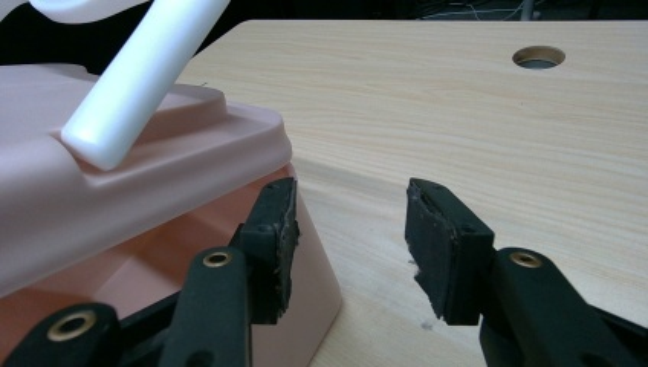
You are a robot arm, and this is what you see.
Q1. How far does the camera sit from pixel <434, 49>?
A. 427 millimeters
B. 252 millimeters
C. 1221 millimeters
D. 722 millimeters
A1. A

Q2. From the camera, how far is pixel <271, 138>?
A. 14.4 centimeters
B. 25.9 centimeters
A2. A

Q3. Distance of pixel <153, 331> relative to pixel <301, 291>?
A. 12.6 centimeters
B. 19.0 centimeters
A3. A

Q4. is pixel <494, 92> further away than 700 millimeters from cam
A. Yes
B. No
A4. B

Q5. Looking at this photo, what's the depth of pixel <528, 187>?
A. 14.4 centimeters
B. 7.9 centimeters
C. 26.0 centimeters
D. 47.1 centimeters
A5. C

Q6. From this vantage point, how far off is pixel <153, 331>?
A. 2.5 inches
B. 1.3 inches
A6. A

